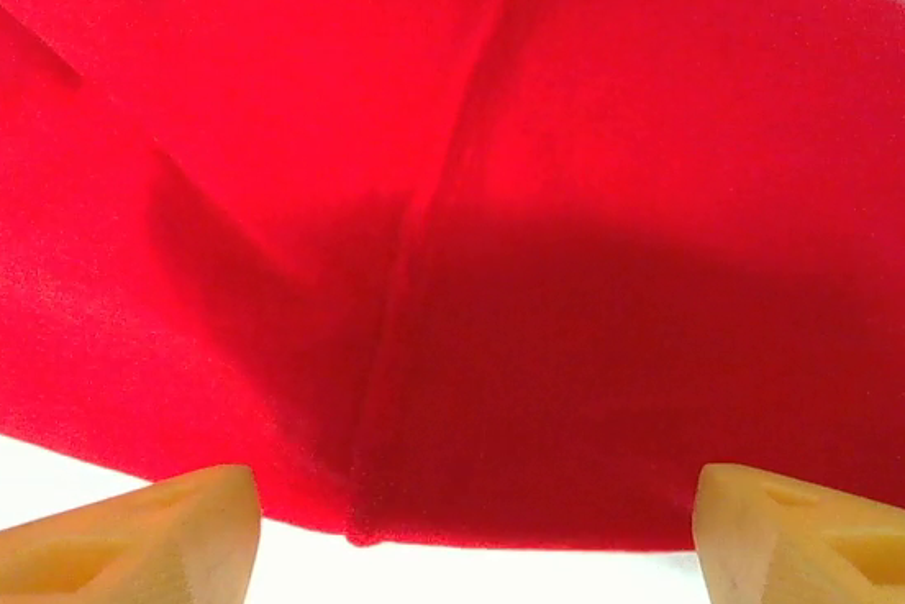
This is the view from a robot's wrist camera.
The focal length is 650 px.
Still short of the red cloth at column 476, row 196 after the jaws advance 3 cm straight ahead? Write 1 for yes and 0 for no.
1
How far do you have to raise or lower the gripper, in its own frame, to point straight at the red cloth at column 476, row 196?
2.4 cm up
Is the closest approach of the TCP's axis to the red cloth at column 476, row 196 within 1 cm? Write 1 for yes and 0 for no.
0
